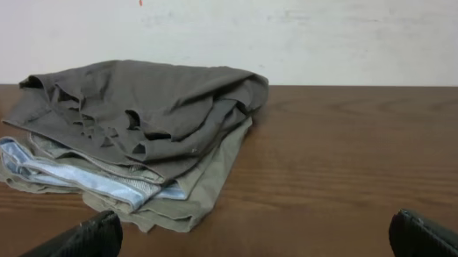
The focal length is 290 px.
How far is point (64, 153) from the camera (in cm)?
32.7
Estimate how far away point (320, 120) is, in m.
0.500
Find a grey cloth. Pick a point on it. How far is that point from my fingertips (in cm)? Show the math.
Where the fingertips would meet: at (254, 224), depth ≈ 9.5 cm
Grey cloth: at (139, 113), depth ≈ 30.5 cm
Forward = object depth − fingertip depth = 30.5 − 9.5 = 21.0 cm
Right of the fingertips ≈ -12.7 cm
Down from the fingertips ≈ -4.5 cm
Straight-line distance = √(forward² + right² + down²) = √(21.0² + (-12.7)² + (-4.5)²) = 25.0 cm
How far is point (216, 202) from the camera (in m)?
0.332
